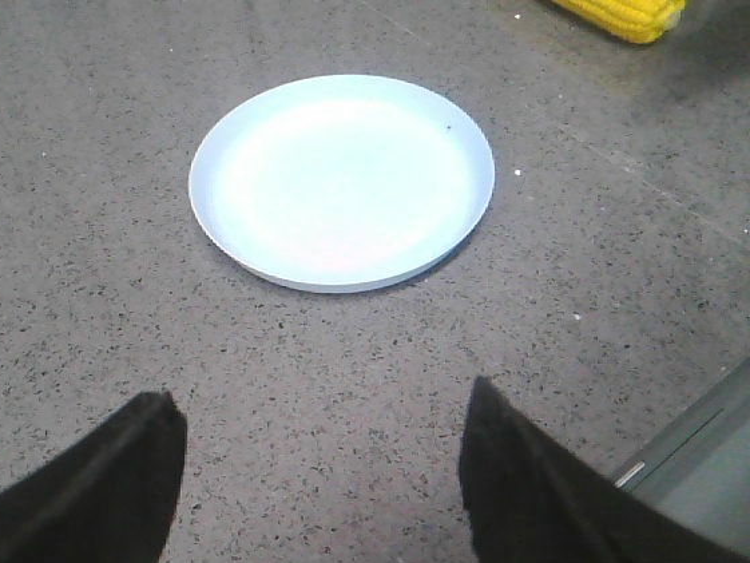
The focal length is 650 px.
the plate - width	18.3 cm
